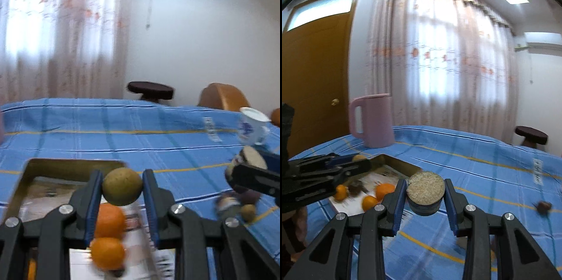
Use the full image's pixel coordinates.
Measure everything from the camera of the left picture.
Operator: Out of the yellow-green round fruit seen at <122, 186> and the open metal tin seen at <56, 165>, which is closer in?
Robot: The yellow-green round fruit
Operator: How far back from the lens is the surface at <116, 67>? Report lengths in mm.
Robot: 2277 mm
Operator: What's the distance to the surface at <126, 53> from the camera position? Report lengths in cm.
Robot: 239.7 cm
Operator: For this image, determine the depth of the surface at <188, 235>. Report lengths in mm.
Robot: 65 mm
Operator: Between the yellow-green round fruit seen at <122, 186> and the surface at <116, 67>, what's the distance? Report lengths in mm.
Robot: 2406 mm
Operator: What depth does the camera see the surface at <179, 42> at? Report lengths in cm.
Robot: 225.9 cm
